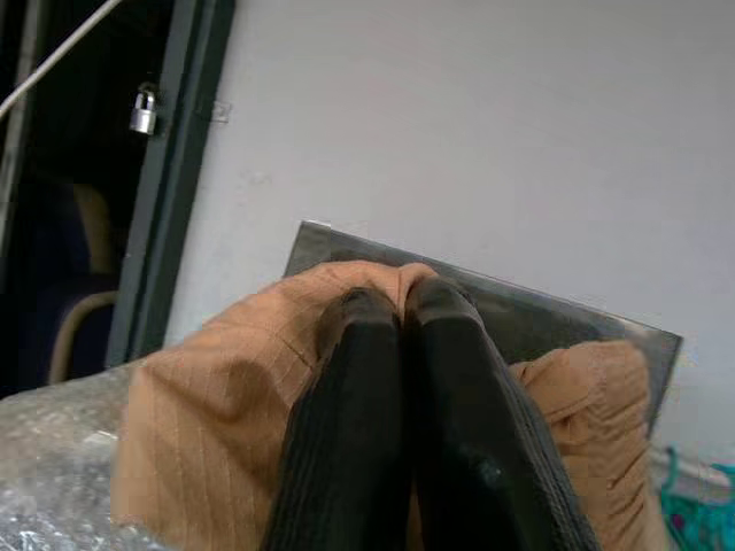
(1) The point at (22, 419) vs the point at (175, 227), which is nearer the lens?
Solution: point at (22, 419)
(2) Measure the straight-line distance from the point at (22, 419) to the point at (142, 130). Use cm. No need to be exact. Number only.
Solution: 61
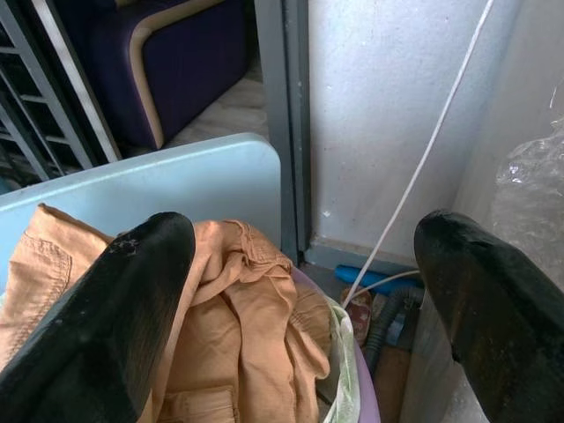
(3) The point at (99, 280) vs the point at (126, 67), which is nearer the lens?
Solution: point at (99, 280)
(4) Measure the straight-line distance from the point at (246, 385) to the point at (99, 280). Use cm. No need to be exact. Number only.
Solution: 18
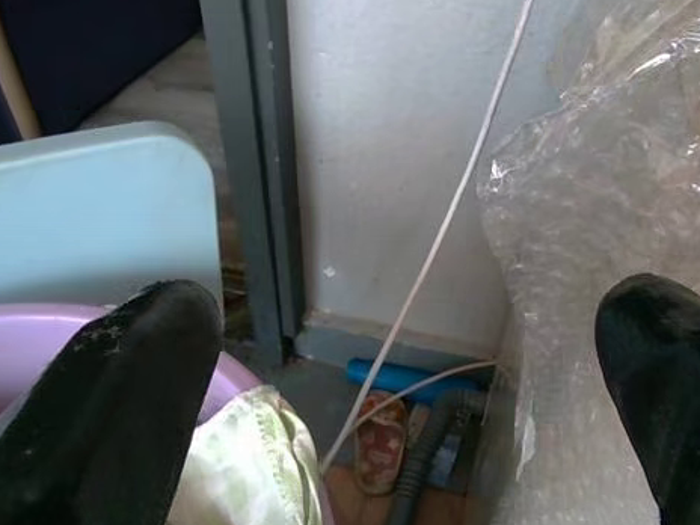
(5) The point at (423, 23) vs the point at (331, 412), which is nearer the lens?
Solution: point at (423, 23)
(6) Measure the straight-line distance from the point at (124, 322) to the point at (403, 439). Use cm. No need to be exact. Number only.
Solution: 82
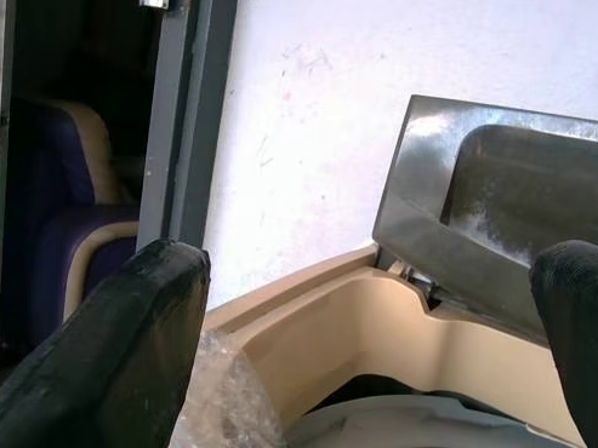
(7) The point at (564, 44) vs the point at (345, 87), which is nearer the lens?
Solution: point at (564, 44)
(8) Measure the straight-line distance from the point at (345, 87) to the point at (218, 162). Use cm. No need to be exact. Number only.
Solution: 23
